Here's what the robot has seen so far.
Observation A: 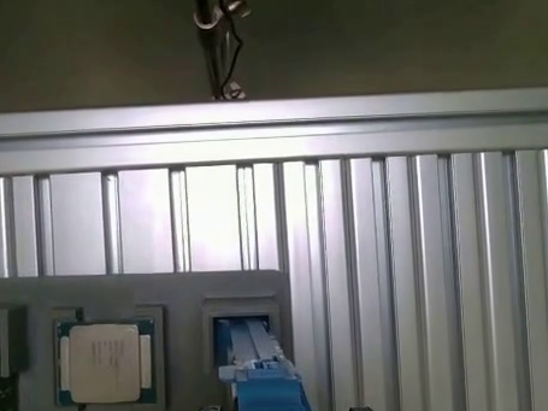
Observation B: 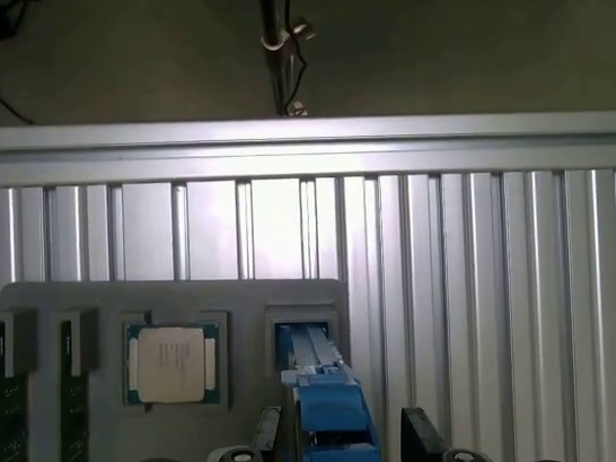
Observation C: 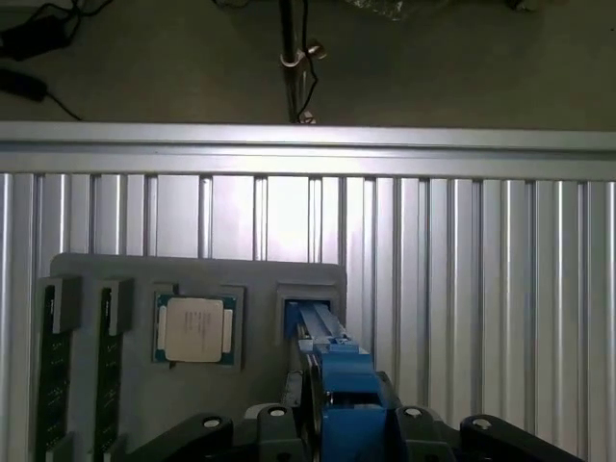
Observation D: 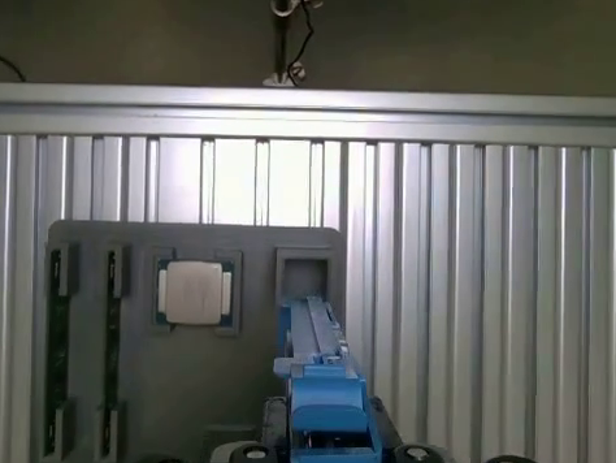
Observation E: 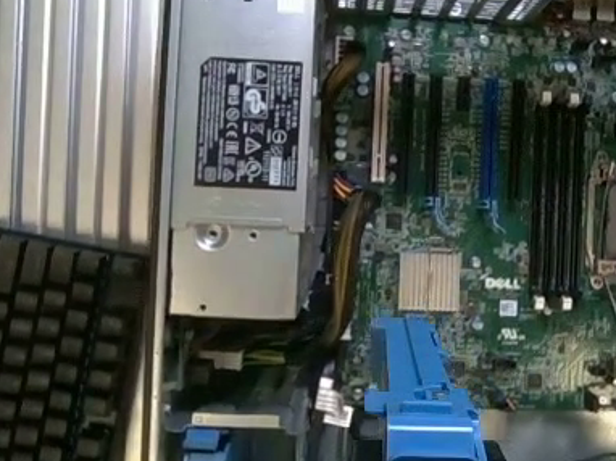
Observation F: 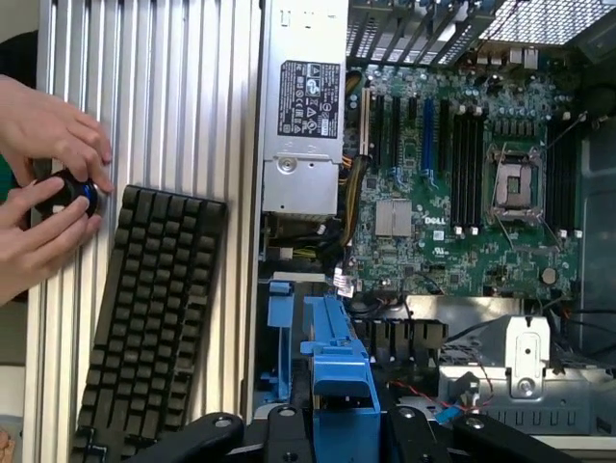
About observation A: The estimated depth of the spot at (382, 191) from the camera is 28.6 centimeters.
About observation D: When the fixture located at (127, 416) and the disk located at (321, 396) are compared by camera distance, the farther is the fixture.
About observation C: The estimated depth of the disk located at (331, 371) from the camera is 11.0 centimeters.
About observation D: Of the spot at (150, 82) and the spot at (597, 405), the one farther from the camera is the spot at (150, 82).
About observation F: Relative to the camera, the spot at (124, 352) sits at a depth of 45.0 centimeters.
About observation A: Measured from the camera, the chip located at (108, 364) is 24.4 centimeters away.
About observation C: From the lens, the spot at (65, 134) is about 26.8 centimeters away.
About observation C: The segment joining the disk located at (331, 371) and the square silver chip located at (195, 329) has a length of 16.3 centimeters.
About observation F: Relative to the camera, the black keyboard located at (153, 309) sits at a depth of 44.5 centimeters.
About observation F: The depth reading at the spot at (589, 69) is 46.2 centimeters.
